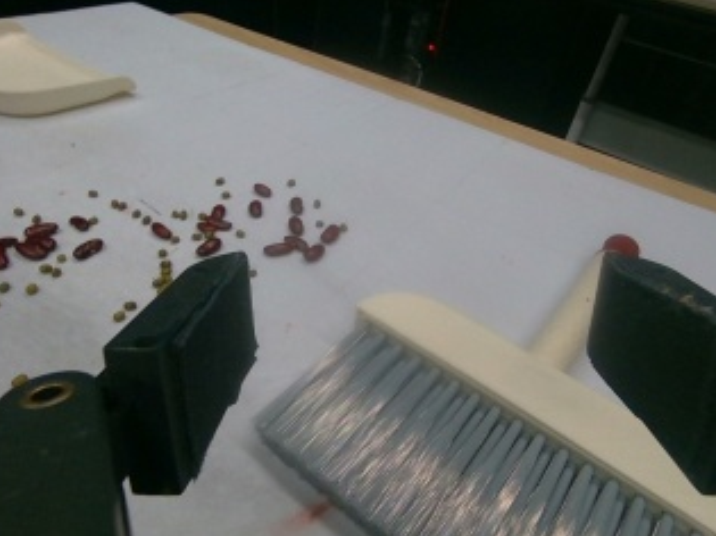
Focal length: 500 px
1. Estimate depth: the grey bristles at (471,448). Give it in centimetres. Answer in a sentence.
The grey bristles at (471,448) lies at roughly 19.1cm from the camera.
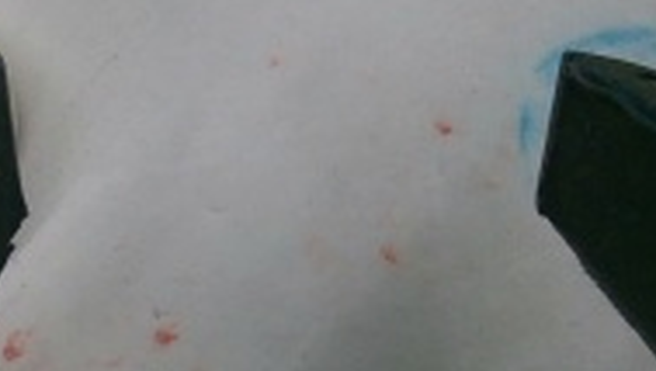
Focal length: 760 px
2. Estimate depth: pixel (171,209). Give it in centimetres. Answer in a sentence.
Pixel (171,209) lies at roughly 15.8cm from the camera.
